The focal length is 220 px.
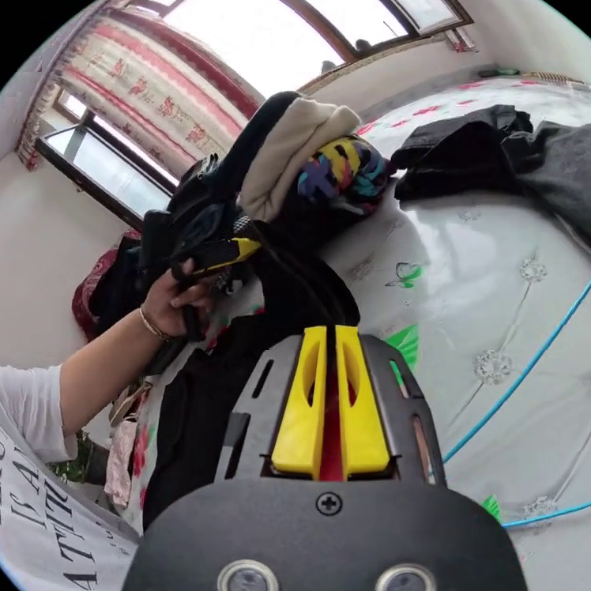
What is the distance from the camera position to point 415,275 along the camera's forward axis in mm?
273

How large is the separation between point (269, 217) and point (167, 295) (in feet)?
0.862

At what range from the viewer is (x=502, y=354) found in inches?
5.59

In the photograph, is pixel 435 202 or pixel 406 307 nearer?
pixel 406 307

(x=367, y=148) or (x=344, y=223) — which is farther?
(x=344, y=223)

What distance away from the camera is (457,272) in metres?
0.230

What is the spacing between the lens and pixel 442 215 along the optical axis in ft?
1.000

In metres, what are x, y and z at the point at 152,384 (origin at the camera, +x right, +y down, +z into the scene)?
(-0.654, 0.364, 0.832)

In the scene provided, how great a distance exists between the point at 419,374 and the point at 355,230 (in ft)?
1.087

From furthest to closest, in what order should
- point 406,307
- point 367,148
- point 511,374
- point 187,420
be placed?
1. point 187,420
2. point 367,148
3. point 406,307
4. point 511,374

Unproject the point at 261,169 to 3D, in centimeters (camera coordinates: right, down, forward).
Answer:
(-6.7, -24.0, 39.3)

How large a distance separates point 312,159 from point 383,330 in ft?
1.004

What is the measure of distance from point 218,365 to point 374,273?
370 mm

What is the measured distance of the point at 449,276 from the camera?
23.4 centimetres

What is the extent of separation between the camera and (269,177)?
40.6 centimetres

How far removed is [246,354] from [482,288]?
0.393 metres

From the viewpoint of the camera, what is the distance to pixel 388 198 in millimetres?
436

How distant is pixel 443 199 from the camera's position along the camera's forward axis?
1.064 ft

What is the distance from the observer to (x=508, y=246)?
19.5 cm

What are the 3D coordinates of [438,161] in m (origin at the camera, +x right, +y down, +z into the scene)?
(0.232, -0.242, 0.298)

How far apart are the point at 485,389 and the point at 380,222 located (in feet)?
1.137

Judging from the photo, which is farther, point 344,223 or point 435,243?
point 344,223

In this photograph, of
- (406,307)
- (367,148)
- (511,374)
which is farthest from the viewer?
(367,148)
